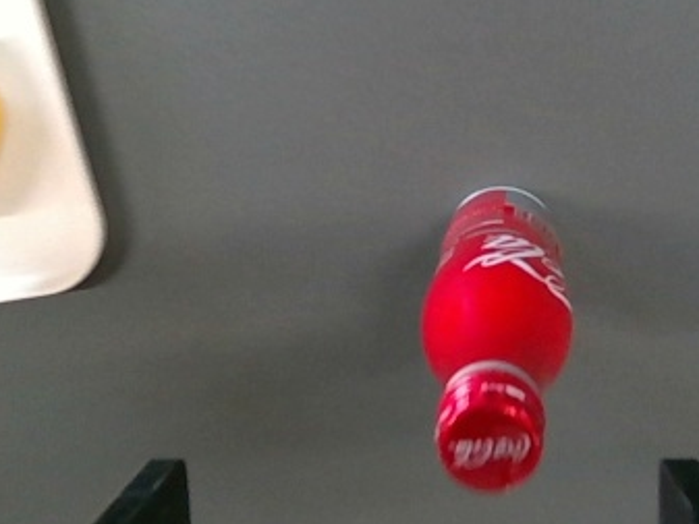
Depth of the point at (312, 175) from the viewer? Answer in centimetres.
36.7
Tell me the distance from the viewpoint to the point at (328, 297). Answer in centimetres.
38.2
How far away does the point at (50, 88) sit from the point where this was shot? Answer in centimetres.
37.4
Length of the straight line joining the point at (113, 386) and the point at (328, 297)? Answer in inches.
4.6
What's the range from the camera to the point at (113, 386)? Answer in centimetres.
41.4
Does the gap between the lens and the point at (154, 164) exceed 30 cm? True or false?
True.
